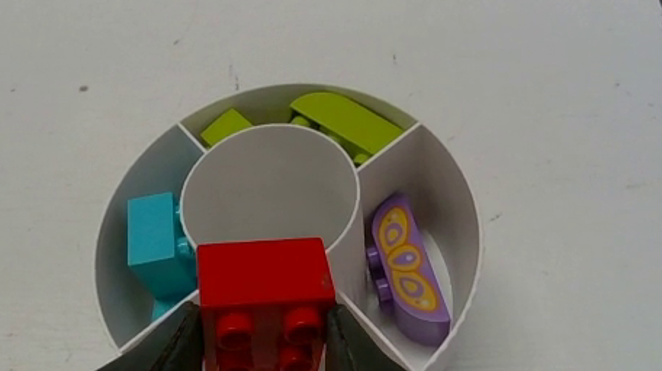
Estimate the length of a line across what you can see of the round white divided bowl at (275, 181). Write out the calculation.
Physical size ≈ 14.8 cm
Edges: (110, 205), (481, 246)
Size in the image = √((481 - 110)² + (246 - 205)²) = 373 px
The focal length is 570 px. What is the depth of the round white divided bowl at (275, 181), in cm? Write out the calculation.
Distance from the camera = focal length · physical size / size in the image = 570 · 14.8 / 373 = 22.6 cm
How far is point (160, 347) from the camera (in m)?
0.112
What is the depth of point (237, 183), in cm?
21.3
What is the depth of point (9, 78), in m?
0.415
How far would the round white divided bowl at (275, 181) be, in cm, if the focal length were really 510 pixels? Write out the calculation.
Distance from the camera = focal length · physical size / size in the image = 510 · 14.8 / 373 = 20.2 cm
